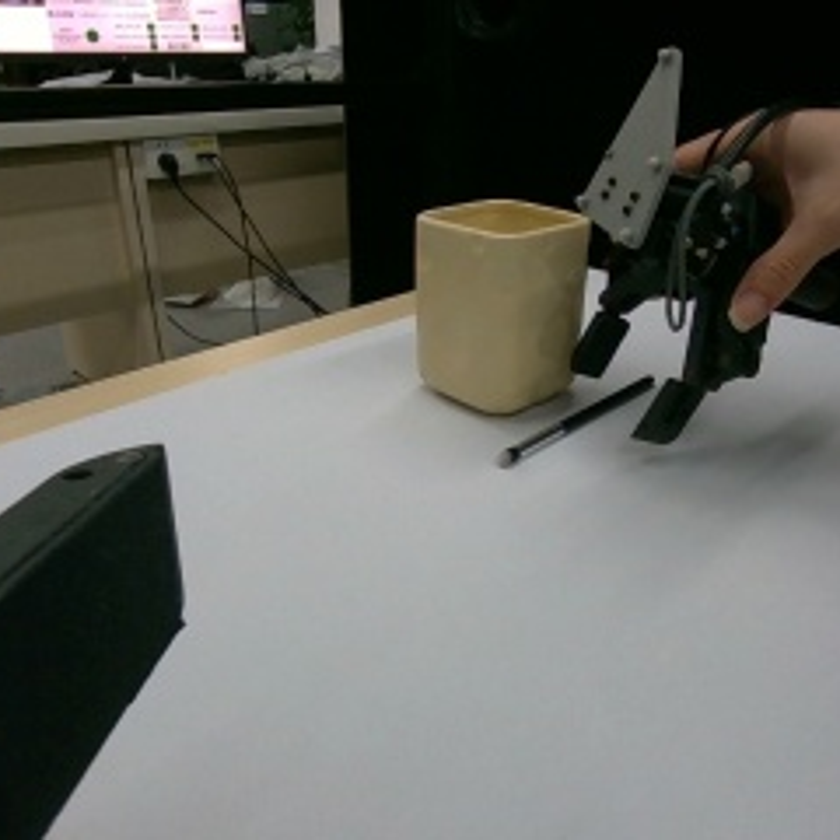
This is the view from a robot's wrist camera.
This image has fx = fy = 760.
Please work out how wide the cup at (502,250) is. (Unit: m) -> Roughly 0.100 metres
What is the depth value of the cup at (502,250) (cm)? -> Roughly 41.7 centimetres
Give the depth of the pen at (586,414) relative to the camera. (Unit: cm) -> Roughly 46.5 centimetres
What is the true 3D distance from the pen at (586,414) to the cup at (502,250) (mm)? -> Roughly 115 millimetres
